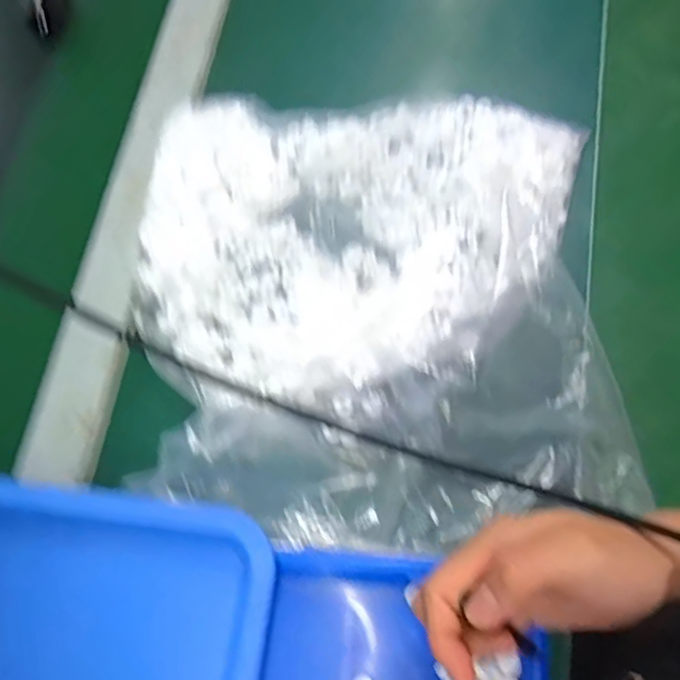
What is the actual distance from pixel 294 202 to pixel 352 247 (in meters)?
0.062

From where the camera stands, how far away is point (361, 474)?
1.312 feet

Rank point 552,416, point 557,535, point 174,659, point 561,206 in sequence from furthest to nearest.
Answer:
point 561,206
point 552,416
point 174,659
point 557,535

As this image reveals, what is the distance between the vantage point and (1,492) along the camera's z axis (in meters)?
0.368

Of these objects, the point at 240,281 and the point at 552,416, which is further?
the point at 240,281

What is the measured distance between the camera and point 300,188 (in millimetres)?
481

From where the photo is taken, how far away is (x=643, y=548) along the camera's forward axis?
0.258 meters

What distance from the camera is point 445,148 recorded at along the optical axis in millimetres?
492

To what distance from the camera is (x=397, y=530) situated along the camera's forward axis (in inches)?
15.14

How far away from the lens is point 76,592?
0.375 metres

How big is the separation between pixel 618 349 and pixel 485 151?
141.3 centimetres

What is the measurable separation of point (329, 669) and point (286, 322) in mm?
241

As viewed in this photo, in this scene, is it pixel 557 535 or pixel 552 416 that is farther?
pixel 552 416

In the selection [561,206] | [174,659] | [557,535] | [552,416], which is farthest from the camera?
[561,206]

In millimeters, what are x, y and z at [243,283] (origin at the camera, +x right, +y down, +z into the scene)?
(-75, -43, 459)

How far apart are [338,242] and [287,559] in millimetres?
241

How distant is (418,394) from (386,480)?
6.5 cm

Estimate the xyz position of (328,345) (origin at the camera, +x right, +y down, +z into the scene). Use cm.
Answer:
(-0.8, 0.5, 42.8)

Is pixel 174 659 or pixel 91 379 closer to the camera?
pixel 174 659

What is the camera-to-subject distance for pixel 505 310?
409 mm

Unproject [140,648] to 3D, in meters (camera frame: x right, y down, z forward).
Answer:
(-0.125, 0.194, 0.362)

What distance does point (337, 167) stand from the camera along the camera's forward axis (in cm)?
48.5

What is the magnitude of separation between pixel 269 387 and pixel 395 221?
169 millimetres
